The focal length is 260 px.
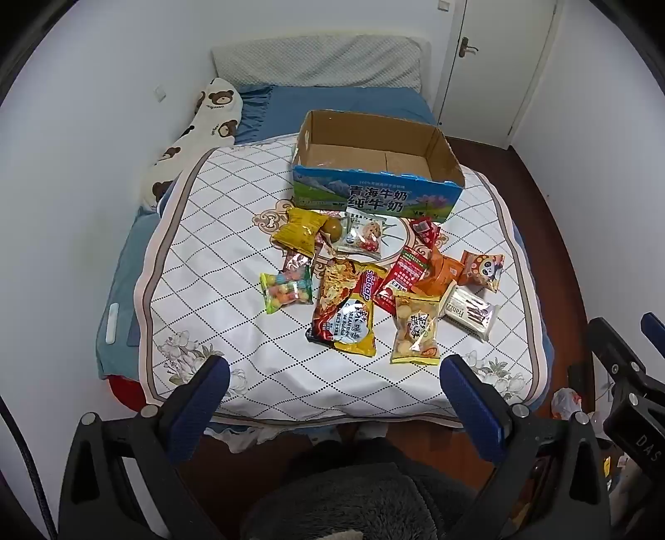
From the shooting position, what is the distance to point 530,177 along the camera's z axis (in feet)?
5.405

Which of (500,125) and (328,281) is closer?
(328,281)

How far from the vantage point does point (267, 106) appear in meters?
1.297

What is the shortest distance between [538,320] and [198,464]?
1.452m

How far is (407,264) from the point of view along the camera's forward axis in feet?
1.534

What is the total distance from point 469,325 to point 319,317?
27.4 cm

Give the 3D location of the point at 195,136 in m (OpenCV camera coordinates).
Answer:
(-0.754, -0.784, 1.072)

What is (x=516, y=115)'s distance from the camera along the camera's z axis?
57.65 inches

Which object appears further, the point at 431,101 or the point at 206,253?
the point at 431,101

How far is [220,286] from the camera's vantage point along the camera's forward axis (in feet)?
1.414

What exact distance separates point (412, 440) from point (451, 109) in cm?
235.1

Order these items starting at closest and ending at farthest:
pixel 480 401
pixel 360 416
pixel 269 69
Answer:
1. pixel 480 401
2. pixel 360 416
3. pixel 269 69

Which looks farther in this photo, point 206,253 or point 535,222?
point 535,222

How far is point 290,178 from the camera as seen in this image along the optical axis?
20.57 inches

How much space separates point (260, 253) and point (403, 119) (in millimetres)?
473

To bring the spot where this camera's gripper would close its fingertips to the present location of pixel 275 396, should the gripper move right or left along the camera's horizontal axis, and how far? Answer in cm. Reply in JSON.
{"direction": "left", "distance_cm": 9.9}

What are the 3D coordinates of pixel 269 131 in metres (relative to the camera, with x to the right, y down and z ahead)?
(-0.348, -0.811, 1.184)

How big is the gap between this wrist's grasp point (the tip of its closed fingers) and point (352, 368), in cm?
29.4

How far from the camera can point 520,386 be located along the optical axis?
388 millimetres

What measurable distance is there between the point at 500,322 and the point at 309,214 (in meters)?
0.441

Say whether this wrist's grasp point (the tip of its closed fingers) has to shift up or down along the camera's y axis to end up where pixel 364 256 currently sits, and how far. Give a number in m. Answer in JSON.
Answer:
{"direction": "up", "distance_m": 0.080}

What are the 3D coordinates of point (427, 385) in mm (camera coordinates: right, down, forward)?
(156, 173, 378)

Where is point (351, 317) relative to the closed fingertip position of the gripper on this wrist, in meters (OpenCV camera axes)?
(0.029, 0.025, 0.280)

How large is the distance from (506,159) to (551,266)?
1.137 m

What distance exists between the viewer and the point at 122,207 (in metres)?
0.770

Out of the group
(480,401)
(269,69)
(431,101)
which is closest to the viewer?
(480,401)

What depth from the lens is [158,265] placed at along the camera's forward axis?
1.363 feet
